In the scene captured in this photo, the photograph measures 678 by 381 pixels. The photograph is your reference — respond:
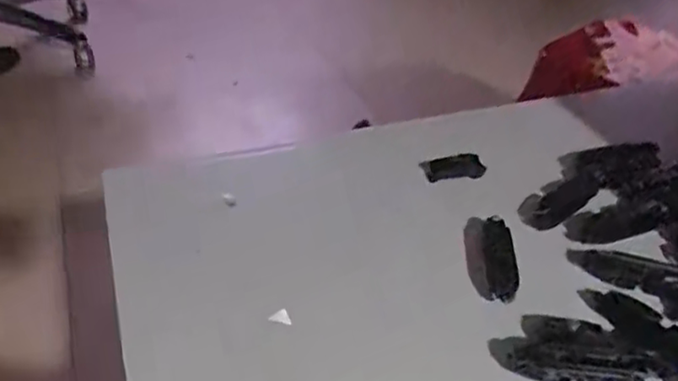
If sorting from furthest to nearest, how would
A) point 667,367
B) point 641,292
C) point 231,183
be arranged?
1. point 231,183
2. point 641,292
3. point 667,367

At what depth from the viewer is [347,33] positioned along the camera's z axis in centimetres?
54.9

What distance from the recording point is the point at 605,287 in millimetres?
440

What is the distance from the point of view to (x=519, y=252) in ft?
1.484

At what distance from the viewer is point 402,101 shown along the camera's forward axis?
27.50 inches

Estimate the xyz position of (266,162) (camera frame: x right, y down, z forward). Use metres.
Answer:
(-0.056, -0.022, 0.495)

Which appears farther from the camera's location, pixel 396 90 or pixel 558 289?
pixel 396 90

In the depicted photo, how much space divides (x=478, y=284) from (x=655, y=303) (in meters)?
0.116

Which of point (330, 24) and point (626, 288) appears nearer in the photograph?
point (626, 288)

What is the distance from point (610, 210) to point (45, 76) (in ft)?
1.400

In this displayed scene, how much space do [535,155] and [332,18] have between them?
0.208 meters

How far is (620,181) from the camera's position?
21.24 inches

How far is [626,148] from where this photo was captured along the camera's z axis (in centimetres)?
57.2

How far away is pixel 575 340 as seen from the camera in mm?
391

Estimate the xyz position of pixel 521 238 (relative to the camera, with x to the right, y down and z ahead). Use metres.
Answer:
(0.135, 0.036, 0.473)

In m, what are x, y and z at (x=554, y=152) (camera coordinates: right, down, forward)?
(0.188, -0.033, 0.559)

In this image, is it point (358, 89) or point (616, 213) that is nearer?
point (616, 213)

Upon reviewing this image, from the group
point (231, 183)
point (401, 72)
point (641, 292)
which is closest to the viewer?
point (641, 292)

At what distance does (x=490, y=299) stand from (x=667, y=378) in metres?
0.112

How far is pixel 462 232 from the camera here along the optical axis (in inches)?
18.98

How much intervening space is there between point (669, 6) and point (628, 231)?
11.71 inches

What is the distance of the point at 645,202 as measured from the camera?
0.520 meters

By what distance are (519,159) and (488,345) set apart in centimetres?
19.7
